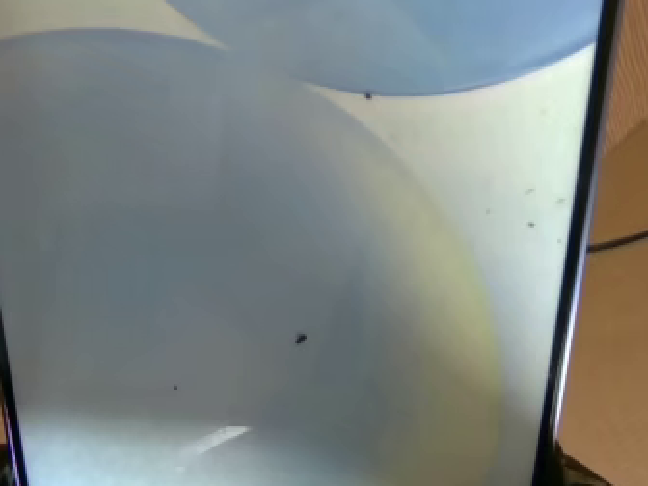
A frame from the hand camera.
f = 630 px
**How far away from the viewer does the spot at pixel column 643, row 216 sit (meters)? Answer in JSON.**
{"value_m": 0.643}

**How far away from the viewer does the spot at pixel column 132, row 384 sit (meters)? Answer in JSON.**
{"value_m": 0.081}

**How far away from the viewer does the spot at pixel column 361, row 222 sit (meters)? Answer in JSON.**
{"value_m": 0.074}

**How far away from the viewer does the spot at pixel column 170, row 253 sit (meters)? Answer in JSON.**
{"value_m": 0.076}

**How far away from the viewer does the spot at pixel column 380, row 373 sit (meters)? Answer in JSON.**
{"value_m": 0.080}

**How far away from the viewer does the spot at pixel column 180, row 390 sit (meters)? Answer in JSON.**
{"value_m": 0.081}

